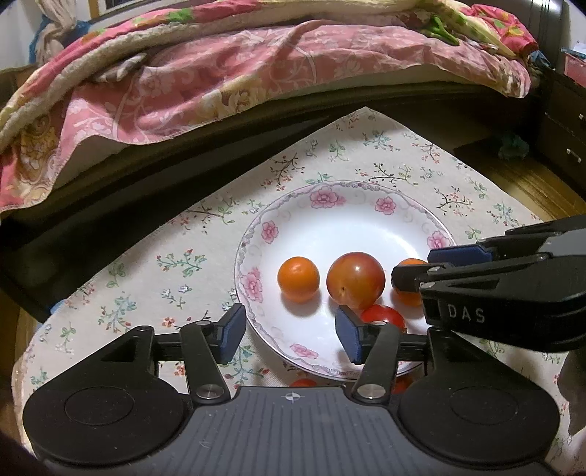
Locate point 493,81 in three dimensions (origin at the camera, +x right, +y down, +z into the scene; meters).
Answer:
(0.514, -0.423, 0.454)

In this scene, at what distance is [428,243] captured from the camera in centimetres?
22.5

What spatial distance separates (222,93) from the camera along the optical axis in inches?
9.29

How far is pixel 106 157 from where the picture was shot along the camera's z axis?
241mm

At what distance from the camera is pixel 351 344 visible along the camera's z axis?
112 mm

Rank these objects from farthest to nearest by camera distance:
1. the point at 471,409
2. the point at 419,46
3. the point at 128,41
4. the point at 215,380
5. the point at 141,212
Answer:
the point at 419,46
the point at 141,212
the point at 128,41
the point at 215,380
the point at 471,409

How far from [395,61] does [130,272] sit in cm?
45.0

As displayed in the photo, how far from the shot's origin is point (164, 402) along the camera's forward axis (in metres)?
0.05

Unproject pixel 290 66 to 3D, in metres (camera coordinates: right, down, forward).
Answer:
(-0.002, -0.212, 0.271)

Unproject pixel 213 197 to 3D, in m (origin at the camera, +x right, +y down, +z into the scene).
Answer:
(-0.086, -0.055, 0.291)

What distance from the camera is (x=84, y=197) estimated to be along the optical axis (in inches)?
9.60

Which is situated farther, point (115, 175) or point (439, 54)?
point (439, 54)

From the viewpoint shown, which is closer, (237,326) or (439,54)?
(237,326)

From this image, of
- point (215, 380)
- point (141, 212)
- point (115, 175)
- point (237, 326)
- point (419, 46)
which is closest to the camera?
point (215, 380)

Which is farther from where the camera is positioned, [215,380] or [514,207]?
[514,207]

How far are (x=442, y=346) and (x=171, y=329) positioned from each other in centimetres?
20.3

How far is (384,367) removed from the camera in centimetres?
7.2

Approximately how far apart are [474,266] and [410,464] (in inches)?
4.04

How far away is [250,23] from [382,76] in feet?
0.69

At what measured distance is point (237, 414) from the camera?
54 millimetres

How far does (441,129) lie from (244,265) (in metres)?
0.53

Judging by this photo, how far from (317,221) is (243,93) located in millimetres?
153

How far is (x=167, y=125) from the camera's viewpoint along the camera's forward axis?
22.8cm
